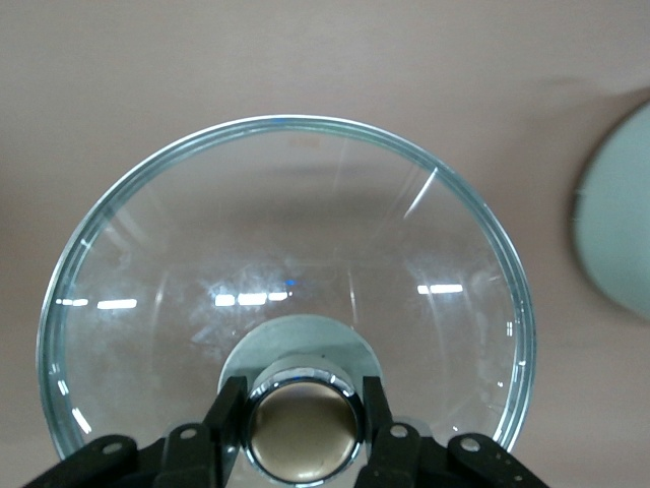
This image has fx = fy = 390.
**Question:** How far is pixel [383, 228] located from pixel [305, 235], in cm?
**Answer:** 7.0 cm.

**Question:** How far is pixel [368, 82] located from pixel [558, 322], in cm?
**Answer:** 35.5 cm.

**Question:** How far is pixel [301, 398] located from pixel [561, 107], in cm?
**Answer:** 40.2 cm.

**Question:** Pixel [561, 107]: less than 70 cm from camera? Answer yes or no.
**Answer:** Yes.

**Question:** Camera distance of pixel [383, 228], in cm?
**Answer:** 35.0 cm.

